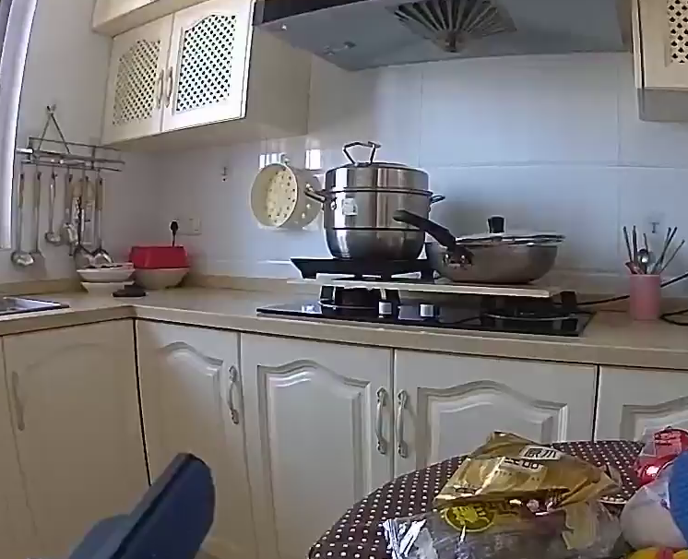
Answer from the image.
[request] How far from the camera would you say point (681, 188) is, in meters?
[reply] 1.310 m, roughly.
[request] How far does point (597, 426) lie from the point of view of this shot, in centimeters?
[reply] It's roughly 94.1 cm from the lens.
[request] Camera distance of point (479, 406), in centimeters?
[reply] Depth: 105.7 cm.
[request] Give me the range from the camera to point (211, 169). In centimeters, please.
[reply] I'd estimate 215.5 cm.
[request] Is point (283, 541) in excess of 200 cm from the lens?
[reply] no
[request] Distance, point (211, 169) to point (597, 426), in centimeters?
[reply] Best guess: 170.8 cm.
